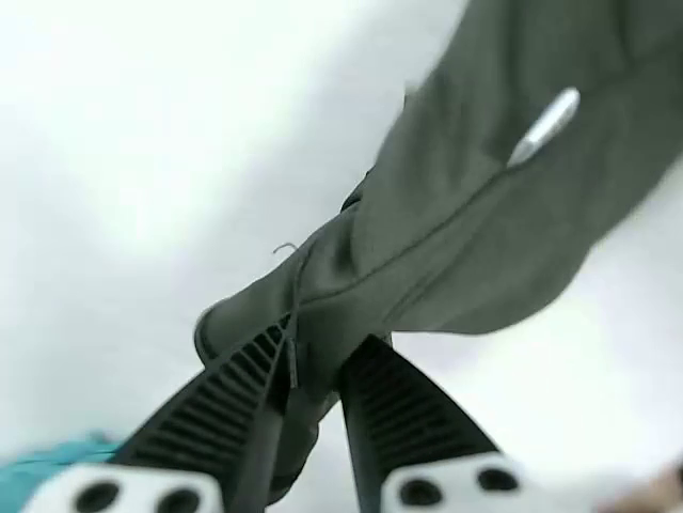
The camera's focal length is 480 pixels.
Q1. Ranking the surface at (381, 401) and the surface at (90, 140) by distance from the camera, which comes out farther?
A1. The surface at (90, 140)

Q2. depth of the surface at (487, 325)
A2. 227 millimeters

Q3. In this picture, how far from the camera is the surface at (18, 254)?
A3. 249 millimeters

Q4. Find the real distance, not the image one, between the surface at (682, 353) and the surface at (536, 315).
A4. 69 millimeters

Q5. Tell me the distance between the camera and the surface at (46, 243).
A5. 246 millimeters

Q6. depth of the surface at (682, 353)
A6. 226 millimeters

